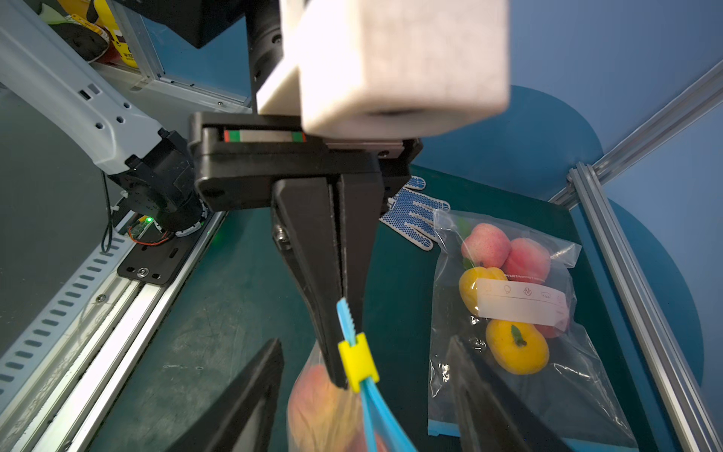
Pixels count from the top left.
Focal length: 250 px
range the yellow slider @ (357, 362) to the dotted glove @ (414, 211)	46 centimeters
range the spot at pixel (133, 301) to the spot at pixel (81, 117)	23 centimeters
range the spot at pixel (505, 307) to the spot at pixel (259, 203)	39 centimeters
